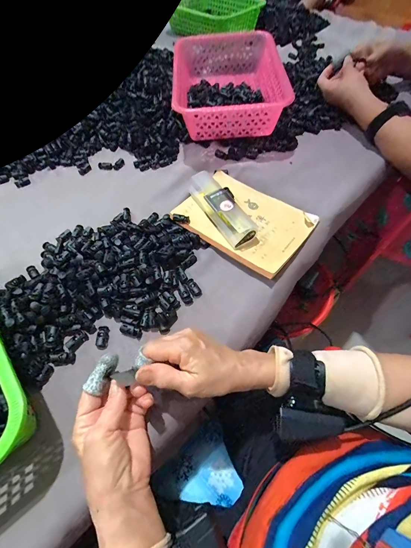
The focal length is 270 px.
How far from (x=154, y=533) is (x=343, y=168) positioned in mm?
618

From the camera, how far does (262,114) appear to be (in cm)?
47.0

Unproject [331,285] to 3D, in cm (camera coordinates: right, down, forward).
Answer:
(26.5, 2.4, 56.1)

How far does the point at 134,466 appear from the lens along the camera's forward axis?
24.8 centimetres

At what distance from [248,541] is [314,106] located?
703 millimetres

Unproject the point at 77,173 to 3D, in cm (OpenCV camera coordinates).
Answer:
(-26.3, -20.7, 54.9)

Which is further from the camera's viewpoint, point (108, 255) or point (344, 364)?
point (108, 255)

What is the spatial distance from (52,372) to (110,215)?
0.988ft

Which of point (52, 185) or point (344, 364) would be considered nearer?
point (344, 364)

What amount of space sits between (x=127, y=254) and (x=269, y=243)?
21.6 cm

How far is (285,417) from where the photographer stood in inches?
11.06

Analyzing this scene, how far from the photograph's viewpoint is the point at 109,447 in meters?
0.24

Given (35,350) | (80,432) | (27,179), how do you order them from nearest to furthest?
(80,432), (35,350), (27,179)

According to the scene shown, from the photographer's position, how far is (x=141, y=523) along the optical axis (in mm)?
227

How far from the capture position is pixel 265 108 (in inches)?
18.02

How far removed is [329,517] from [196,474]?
0.23m

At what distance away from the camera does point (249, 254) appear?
40.1 centimetres

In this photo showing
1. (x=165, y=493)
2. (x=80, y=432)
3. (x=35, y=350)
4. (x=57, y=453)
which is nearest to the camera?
(x=80, y=432)

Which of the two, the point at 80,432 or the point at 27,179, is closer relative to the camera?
the point at 80,432

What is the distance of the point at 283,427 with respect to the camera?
28.8cm

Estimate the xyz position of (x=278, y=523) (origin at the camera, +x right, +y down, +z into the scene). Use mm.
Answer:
(67, 228, 243)

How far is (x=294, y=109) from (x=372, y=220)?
12.11 inches

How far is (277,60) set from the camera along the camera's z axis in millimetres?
528
